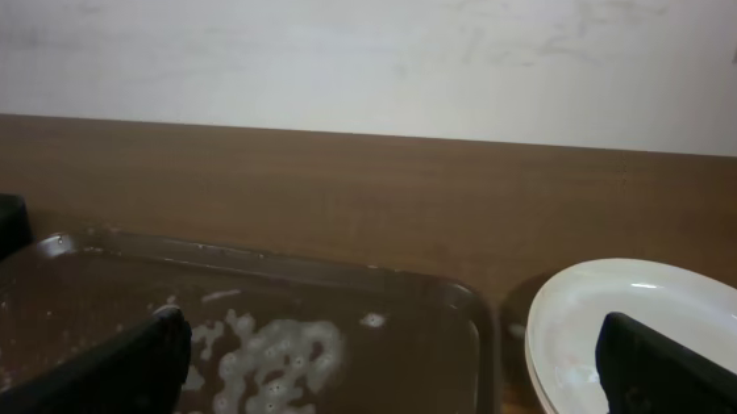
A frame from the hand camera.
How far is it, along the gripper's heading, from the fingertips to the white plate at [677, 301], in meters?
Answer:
approximately 0.180 metres
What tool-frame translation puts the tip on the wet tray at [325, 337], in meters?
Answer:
left by 0.048 metres, then down by 0.163 metres, then forward by 0.160 metres
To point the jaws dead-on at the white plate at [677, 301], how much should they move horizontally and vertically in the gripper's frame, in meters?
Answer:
right by 0.214 metres, then down by 0.147 metres
